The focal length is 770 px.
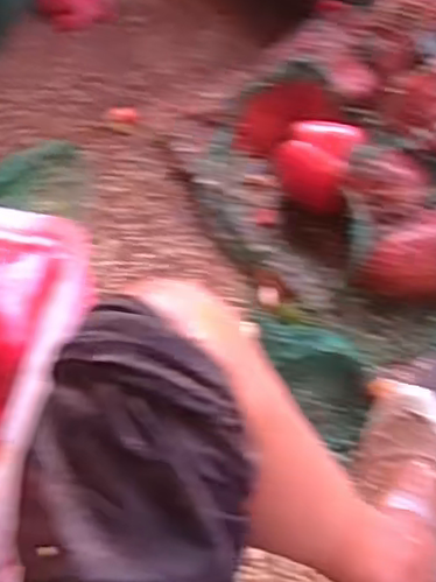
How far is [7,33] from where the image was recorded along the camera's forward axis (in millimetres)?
1166

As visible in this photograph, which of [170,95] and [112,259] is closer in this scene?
[112,259]

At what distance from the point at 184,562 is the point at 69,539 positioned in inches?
2.26

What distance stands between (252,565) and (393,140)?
1.536 ft

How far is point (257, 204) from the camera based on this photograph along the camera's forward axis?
97.3 centimetres

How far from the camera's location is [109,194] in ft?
3.246

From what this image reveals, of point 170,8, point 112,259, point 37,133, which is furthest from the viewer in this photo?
point 170,8

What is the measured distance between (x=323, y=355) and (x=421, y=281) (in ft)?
0.421

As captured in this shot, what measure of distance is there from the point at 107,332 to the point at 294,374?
46.6 centimetres

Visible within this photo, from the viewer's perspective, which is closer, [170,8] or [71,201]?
[71,201]

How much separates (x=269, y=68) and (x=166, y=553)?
756mm

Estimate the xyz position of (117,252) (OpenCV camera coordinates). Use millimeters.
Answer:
(-124, -47, 947)

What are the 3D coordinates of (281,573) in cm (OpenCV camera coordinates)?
(6.2, 27.7, 76.0)

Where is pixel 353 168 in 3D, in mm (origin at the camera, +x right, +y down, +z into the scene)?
(148, -133, 841)

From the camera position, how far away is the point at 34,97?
3.617 feet

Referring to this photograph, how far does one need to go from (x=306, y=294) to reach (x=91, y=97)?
453mm

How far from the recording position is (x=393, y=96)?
2.843ft

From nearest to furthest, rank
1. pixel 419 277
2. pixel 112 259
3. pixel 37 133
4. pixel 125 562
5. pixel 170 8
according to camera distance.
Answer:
pixel 125 562
pixel 419 277
pixel 112 259
pixel 37 133
pixel 170 8

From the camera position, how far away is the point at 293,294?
0.881 metres

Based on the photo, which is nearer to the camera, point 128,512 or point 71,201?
point 128,512

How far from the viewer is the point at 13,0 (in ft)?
3.825

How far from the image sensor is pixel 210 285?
92.4 cm

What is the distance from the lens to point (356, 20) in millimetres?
938
